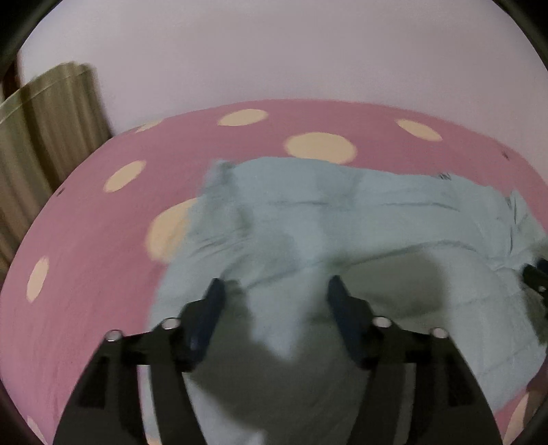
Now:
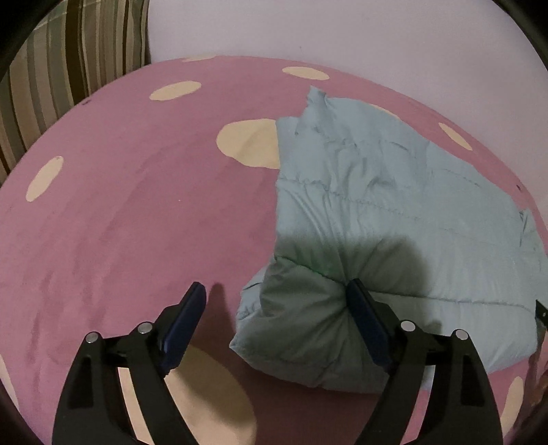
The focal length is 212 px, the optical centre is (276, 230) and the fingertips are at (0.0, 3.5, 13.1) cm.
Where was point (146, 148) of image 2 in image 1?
[100, 253]
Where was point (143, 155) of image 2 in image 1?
[99, 262]
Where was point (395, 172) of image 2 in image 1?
[296, 243]
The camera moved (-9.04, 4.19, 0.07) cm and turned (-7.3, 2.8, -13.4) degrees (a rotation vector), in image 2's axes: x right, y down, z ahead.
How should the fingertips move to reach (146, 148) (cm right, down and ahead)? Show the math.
Match in image 1: (100, 253)
Lens distortion: too large to triangulate
Estimated depth: about 18.6 cm
Right of the camera: about -14.2 cm
Down from the camera: about -9.0 cm
Offset = (right, down, depth) - fingertips = (-14.2, -9.0, 18.6) - (0.0, 3.5, 13.1) = (-14.2, -12.5, 5.5) cm
Between the fingers? no
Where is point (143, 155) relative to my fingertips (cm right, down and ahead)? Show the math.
Match in image 1: (99, 262)
Lens distortion: too large to triangulate
Estimated depth: about 17.9 cm
Right of the camera: about -13.9 cm
Down from the camera: about -7.8 cm
Offset = (right, down, depth) - fingertips = (-13.9, -7.8, 17.9) - (0.0, 3.5, 13.1) = (-13.9, -11.3, 4.8) cm
Between the fingers? no
